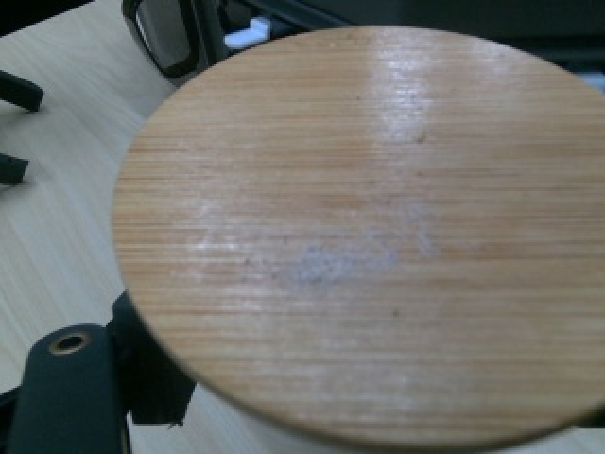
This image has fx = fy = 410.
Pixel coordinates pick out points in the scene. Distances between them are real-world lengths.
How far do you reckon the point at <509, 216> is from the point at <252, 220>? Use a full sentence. A straight line from the point at <509, 216> to the point at <252, 220> would be 1.5 inches long.
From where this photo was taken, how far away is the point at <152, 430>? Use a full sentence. From the lens, the point at <152, 430> is about 7.4 inches away.
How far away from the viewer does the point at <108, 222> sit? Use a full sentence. The distance between the lens and the point at <108, 222> is 10.7 inches.
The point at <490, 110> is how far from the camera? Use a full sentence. The point at <490, 110> lies at roughly 2.8 inches from the camera.
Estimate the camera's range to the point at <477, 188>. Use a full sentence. Measured from the camera, the point at <477, 188> is 2.5 inches away.
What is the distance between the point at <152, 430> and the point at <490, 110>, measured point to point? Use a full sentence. In the real scene, the point at <152, 430> and the point at <490, 110> are separated by 7.5 inches, point to point.
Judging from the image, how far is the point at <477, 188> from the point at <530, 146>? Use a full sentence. Going straight from the point at <477, 188> to the point at <530, 146> covers 0.5 inches.
